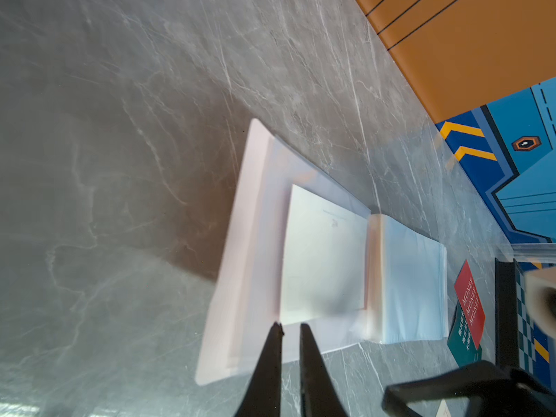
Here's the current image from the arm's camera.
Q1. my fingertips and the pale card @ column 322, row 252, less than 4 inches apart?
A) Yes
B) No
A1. B)

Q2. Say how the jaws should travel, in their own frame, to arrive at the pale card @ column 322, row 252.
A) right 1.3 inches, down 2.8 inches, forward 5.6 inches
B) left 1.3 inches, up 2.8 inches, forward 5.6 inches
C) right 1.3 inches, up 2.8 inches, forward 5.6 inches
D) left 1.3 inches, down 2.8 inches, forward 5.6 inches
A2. A)

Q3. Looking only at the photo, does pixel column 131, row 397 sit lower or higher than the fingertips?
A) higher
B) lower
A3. B)

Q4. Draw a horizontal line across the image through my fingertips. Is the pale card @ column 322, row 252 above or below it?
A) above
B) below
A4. A)

